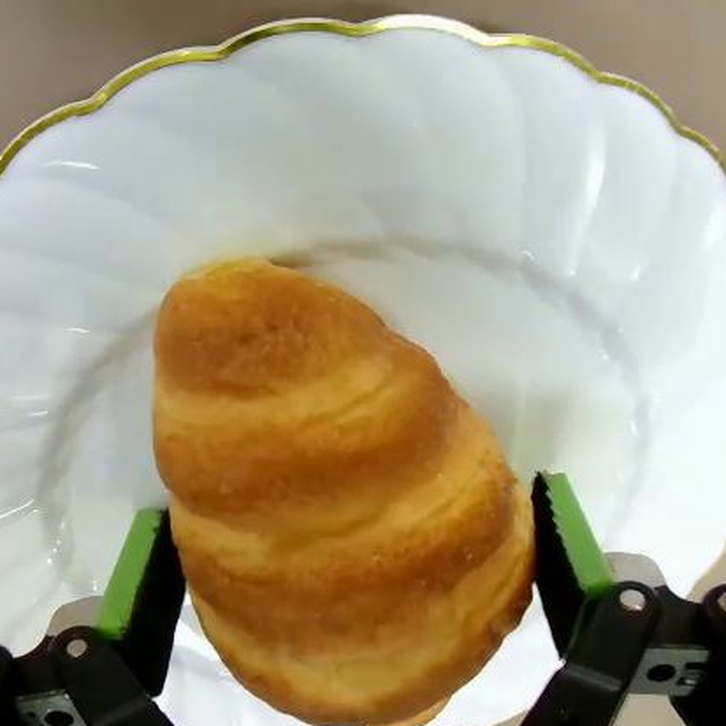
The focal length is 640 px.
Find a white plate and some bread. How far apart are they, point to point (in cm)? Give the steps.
White plate: at (617, 254), depth ≈ 10.8 cm
Bread: at (334, 558), depth ≈ 9.4 cm
Gap across the image ≈ 7.3 cm
Depth gap = 10.8 − 9.4 = 1.4 cm
Straight-line distance = √(gap across the image² + depth gap²) = √(7.3² + 1.4²) = 7.4 cm
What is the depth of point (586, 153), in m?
0.097
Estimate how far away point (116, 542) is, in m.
0.140
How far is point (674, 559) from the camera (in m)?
0.155
